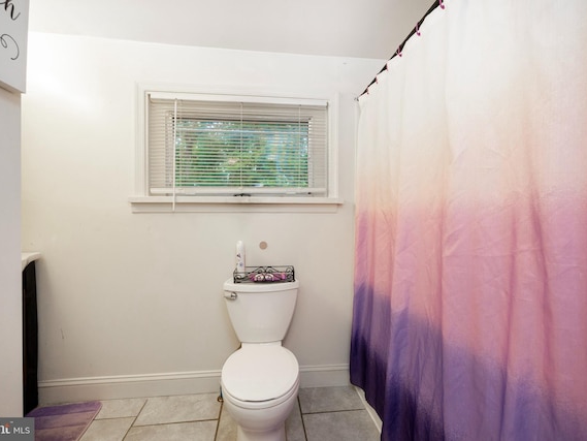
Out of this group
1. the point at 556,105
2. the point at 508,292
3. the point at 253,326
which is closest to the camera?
the point at 556,105

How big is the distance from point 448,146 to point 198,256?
136 centimetres

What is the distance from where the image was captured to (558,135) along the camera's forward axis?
47cm

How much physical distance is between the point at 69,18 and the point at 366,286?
2.13 metres

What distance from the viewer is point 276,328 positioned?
130 centimetres

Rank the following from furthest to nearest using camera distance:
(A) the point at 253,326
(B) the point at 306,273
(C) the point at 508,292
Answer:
1. (B) the point at 306,273
2. (A) the point at 253,326
3. (C) the point at 508,292

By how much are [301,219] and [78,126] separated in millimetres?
1400

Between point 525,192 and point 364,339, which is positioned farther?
point 364,339

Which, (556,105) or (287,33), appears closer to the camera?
(556,105)

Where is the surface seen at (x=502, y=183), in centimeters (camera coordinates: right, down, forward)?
(51, -9, 57)

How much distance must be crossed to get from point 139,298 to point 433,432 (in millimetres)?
1549

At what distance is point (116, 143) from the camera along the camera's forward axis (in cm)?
138

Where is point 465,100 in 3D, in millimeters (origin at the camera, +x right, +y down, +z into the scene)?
(468, -326, 645)

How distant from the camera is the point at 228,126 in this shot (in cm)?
148

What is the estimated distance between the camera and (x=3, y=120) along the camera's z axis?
0.70m

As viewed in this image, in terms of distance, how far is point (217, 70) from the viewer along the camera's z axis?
4.74ft

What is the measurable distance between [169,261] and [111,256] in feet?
1.07

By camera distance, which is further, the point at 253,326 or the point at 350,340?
the point at 350,340

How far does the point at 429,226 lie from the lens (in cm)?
81

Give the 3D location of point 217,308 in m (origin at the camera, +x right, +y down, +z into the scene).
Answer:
(-0.47, 0.54, 1.46)

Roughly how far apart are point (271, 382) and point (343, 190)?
111 centimetres

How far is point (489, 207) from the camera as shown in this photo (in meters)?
0.60

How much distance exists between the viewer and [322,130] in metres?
1.54
